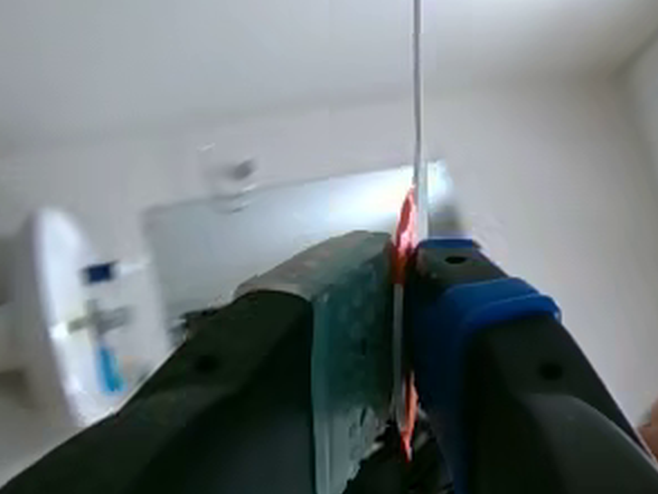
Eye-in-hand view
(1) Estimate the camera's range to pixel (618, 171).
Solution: Somewhere near 8.8 feet.
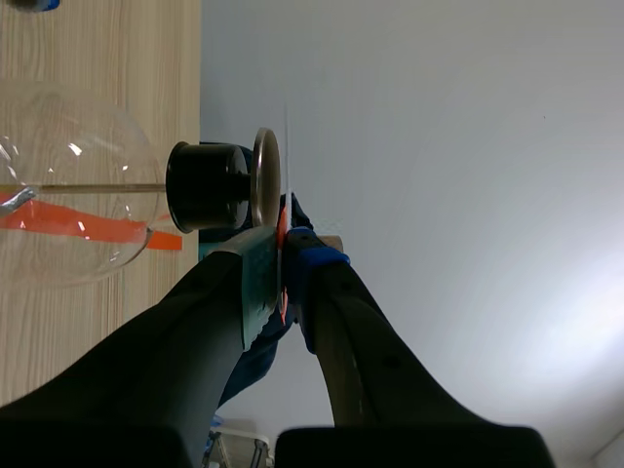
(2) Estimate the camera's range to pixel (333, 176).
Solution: Somewhere near 3.5 feet.
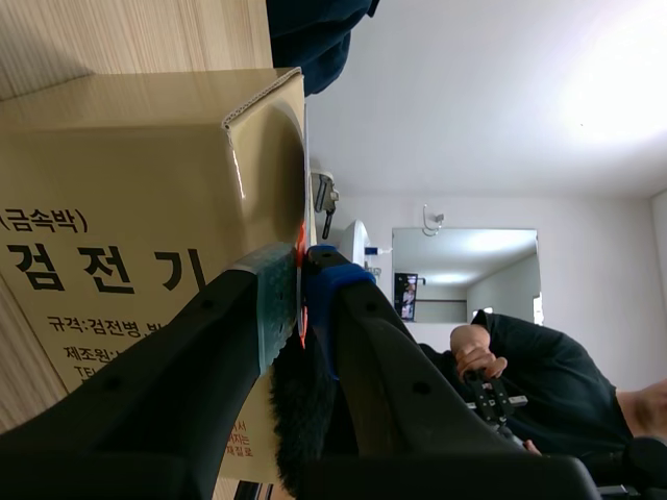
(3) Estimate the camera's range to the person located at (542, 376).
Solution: Somewhere near 2.9 feet.
